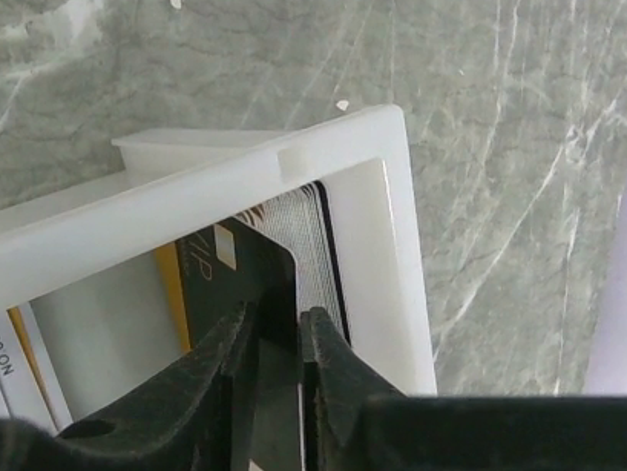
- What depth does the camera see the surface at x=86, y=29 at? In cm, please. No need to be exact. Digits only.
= 17
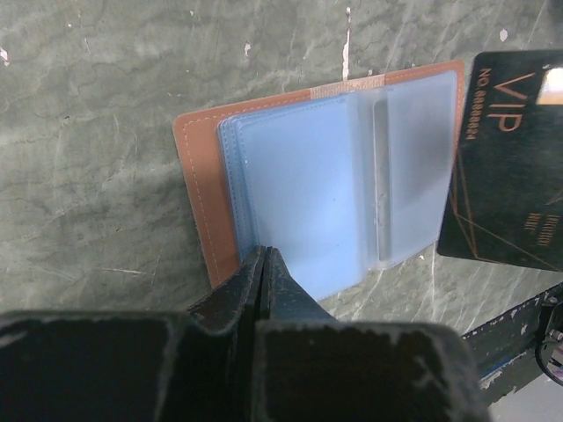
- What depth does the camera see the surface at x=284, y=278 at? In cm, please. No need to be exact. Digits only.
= 10
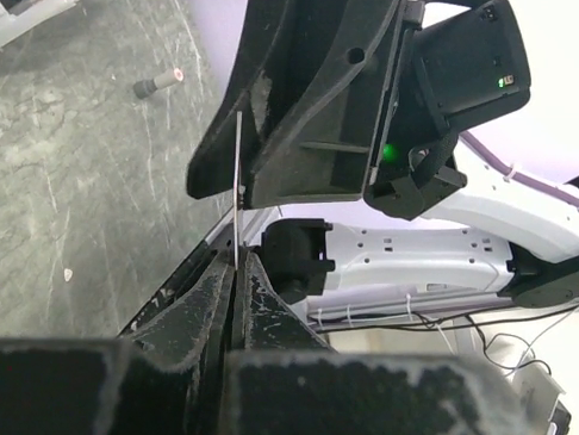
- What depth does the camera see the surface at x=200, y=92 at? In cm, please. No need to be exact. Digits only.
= 65
